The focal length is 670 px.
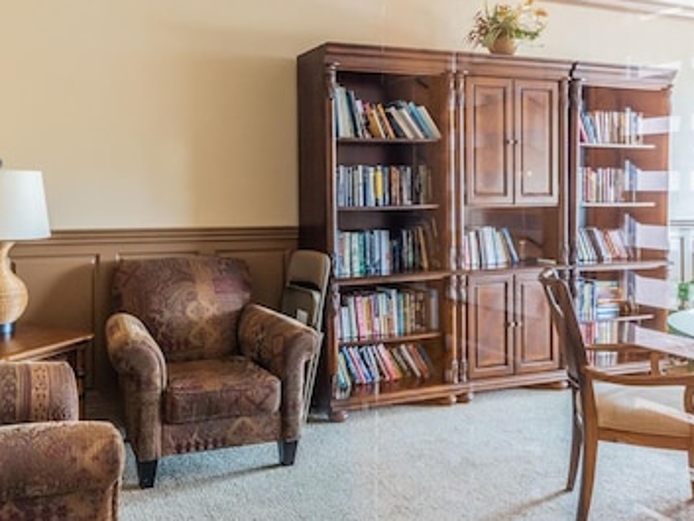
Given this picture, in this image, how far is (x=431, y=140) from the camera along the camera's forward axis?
12.7 feet

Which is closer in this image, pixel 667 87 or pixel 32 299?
pixel 32 299

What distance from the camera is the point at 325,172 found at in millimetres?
3536

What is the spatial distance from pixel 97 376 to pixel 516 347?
2.40 metres

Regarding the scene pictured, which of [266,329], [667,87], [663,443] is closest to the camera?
[663,443]

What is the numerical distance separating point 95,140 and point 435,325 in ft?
7.12

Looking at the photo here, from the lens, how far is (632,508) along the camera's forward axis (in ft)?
9.13

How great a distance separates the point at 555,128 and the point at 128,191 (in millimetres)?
2549

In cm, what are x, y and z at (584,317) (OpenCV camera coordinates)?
(148, 35, 443)

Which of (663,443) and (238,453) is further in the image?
(238,453)

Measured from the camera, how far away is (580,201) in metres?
4.37

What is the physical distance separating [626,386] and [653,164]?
2.34 m

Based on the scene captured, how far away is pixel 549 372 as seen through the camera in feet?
14.0

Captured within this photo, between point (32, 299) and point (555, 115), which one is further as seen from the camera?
point (555, 115)

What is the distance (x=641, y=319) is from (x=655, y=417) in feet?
6.67

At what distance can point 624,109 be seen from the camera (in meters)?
4.53

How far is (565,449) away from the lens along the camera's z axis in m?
3.36

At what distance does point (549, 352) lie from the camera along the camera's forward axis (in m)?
4.27

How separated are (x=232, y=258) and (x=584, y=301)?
7.52 feet

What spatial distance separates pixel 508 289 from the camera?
13.5 feet

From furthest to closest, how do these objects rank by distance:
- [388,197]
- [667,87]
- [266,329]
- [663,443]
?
1. [667,87]
2. [388,197]
3. [266,329]
4. [663,443]

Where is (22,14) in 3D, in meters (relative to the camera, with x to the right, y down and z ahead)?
(-1.58, -1.19, 3.08)

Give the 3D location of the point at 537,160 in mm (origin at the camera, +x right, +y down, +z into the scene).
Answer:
(1133, -609, 4151)
